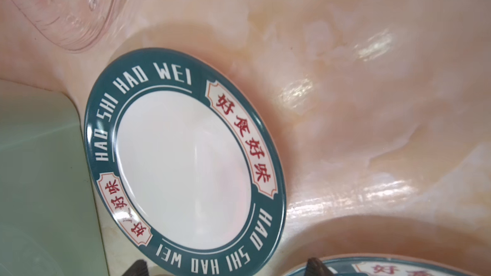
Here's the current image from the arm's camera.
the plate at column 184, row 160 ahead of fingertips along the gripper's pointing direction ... 9.0 cm
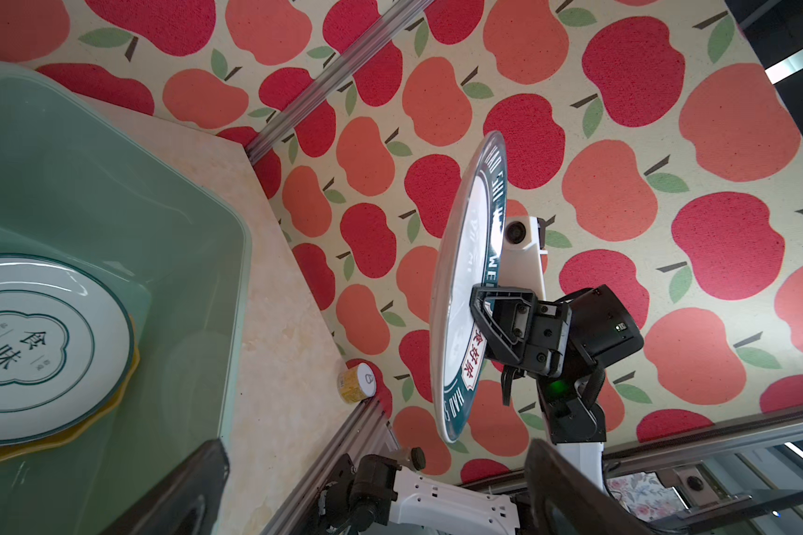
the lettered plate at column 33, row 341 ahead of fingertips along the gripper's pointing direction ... 20.3 cm
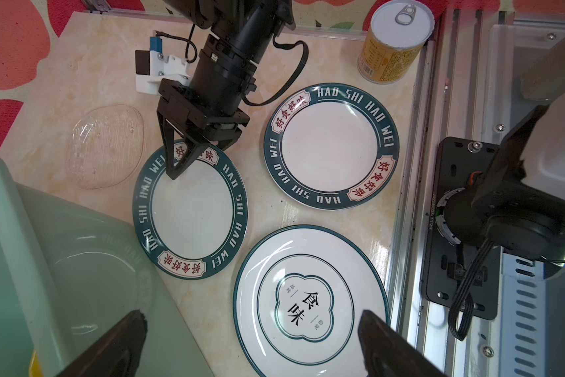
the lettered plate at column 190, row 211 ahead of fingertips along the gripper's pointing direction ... 22.9 cm
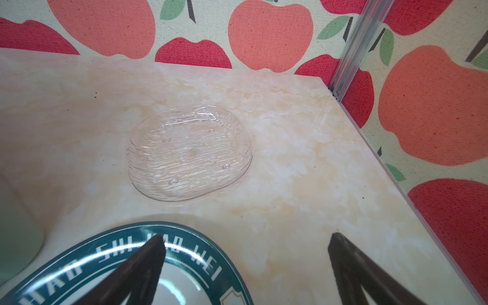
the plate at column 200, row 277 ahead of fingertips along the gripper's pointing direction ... 1.6 cm
